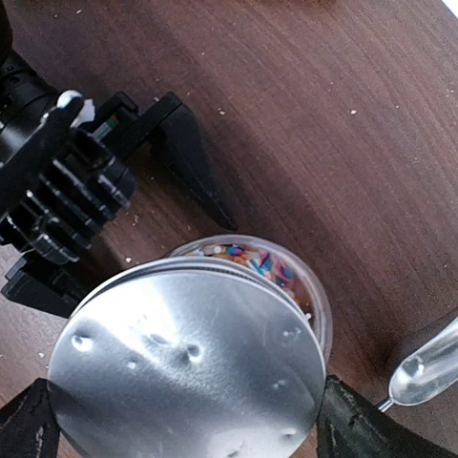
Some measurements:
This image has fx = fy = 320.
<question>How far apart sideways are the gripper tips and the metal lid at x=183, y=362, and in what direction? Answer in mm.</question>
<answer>left: 1</answer>
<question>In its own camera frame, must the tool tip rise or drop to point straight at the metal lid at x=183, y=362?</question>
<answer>up</answer>
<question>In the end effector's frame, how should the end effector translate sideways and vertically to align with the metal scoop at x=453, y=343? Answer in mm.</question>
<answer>right: 206, down: 64</answer>
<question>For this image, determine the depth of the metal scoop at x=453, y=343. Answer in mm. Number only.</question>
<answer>174</answer>
